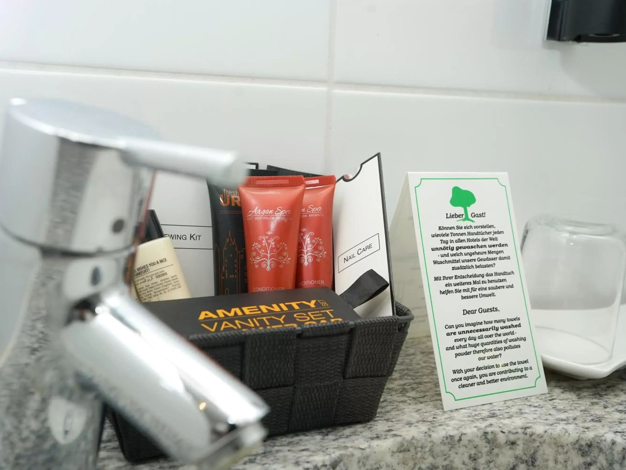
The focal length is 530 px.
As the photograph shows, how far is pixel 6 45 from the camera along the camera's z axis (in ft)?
1.35

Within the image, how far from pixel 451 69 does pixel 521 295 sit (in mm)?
231

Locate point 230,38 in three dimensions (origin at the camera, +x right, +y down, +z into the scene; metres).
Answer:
(-0.07, -0.17, 0.46)

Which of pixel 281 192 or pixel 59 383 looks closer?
pixel 59 383

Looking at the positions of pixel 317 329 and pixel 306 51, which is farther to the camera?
pixel 306 51

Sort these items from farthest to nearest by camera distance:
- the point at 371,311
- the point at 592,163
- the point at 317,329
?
the point at 592,163 → the point at 371,311 → the point at 317,329

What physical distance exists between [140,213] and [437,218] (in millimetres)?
294

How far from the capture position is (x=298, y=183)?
17.5 inches

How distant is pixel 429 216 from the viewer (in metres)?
0.45

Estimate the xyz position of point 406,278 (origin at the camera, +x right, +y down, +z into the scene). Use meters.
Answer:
(0.09, 0.04, 0.53)

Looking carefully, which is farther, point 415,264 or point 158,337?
point 415,264

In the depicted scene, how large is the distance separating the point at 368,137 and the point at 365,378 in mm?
244

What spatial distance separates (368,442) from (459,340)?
0.12 m

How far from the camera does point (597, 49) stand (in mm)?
571

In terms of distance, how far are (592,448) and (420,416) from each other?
0.43 feet

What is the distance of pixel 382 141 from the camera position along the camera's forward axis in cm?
53

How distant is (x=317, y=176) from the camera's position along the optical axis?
46 cm

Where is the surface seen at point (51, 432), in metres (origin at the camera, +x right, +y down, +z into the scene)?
(-0.12, 0.09, 0.24)

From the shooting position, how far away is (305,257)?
0.45 m

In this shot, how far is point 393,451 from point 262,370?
0.12 meters

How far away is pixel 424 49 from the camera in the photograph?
52 cm

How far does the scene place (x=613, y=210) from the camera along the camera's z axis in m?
0.62

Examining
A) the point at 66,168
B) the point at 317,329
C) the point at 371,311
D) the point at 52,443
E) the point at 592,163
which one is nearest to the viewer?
the point at 66,168
